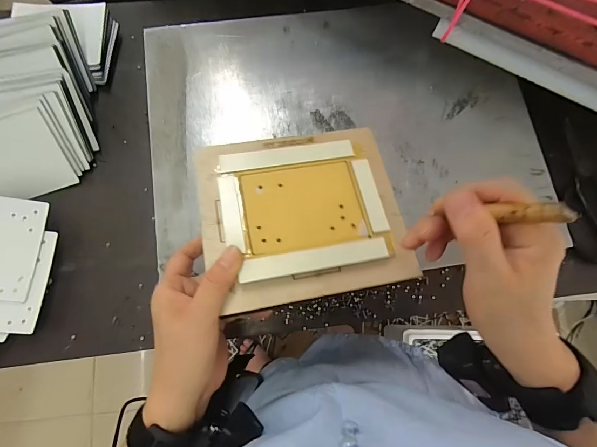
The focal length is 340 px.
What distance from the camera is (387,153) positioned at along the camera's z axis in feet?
1.215

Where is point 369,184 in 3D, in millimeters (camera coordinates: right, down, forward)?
(65, -36, 313)

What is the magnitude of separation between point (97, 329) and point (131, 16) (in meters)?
0.376

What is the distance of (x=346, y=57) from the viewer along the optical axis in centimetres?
39.6

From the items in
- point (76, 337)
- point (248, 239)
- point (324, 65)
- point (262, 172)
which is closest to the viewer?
point (248, 239)

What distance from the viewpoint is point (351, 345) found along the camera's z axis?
41.6cm

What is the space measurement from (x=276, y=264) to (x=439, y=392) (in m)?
0.221

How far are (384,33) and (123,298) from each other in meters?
0.423

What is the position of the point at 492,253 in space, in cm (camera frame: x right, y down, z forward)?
(11.3, 1.8, 19.9)

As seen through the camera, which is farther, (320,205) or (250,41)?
(250,41)

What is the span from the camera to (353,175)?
0.314m

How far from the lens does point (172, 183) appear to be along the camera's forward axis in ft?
1.165

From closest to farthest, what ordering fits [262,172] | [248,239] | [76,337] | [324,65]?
[248,239] < [262,172] < [76,337] < [324,65]

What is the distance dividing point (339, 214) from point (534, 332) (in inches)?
6.26

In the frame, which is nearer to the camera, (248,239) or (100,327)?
(248,239)

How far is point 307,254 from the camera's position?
286mm

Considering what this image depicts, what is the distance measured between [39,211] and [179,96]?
18.9 centimetres

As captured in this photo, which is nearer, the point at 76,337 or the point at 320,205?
the point at 320,205

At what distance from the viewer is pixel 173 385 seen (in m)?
0.249

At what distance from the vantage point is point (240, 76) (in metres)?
0.385

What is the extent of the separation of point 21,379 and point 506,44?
1759 mm

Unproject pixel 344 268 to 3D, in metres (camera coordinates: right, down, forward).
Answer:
(0.039, 0.039, 0.289)

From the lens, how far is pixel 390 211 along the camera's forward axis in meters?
0.307
